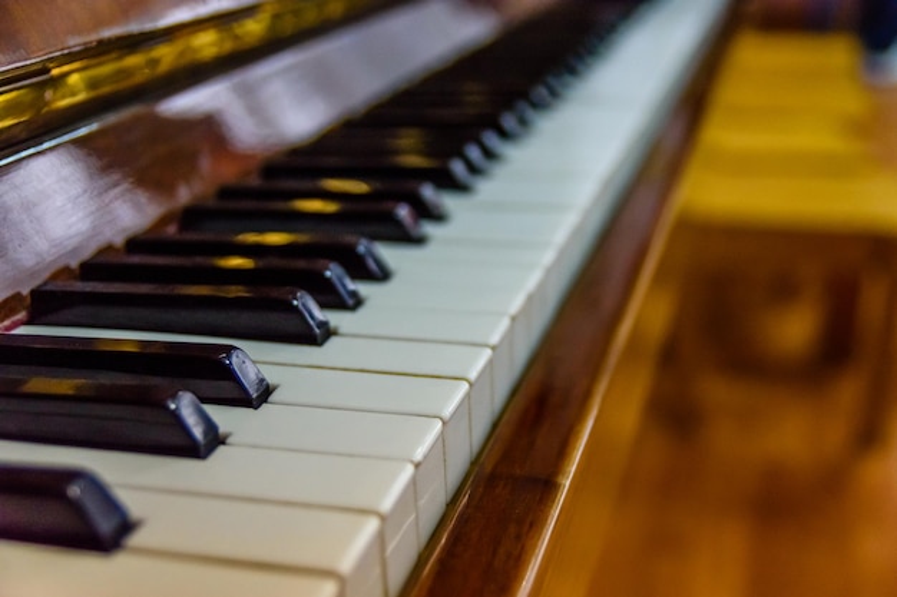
Prompt: what is distance of the black piano key at <184, 309> to the camera
In cm, please. Leave out the unit.
Response: 45.2

Prompt: the white piano key at <351, 360> vs the black piano key at <184, 309>, which is bigger irl
Response: white piano key

Prompt: Find the depth of the white piano key at <351, 360>. In cm, please. Leave out the unit.
Response: 43.6

